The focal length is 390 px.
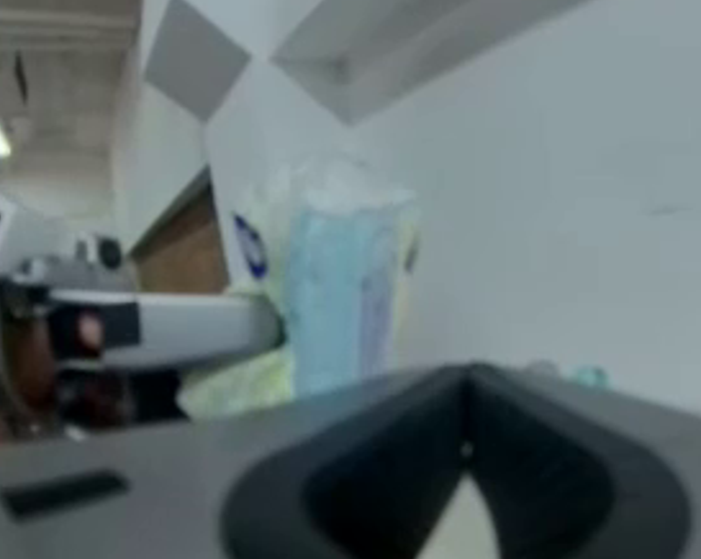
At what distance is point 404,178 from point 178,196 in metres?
1.378

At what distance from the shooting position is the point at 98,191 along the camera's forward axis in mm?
5230

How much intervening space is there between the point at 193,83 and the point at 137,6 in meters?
2.677

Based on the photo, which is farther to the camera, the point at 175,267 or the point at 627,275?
the point at 175,267

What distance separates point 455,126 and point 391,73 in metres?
0.185

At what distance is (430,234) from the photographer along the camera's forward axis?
2.191 feet

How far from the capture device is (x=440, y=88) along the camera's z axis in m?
0.557

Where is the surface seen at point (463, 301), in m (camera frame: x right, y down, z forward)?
(0.187, 0.041, 0.646)

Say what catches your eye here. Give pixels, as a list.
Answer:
- tissue pack (329, 278)

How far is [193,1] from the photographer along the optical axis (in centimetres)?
61.4

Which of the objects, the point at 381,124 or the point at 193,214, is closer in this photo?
the point at 381,124

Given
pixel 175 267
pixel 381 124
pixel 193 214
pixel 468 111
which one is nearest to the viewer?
pixel 468 111

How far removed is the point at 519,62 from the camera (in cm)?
43.0

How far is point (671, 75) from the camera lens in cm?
28.3

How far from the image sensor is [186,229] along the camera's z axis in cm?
229.8

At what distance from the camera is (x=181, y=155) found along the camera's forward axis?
1.536 meters

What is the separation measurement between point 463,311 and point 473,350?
7.2 cm

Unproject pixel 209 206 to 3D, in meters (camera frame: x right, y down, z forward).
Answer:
(-0.671, -0.320, 1.838)
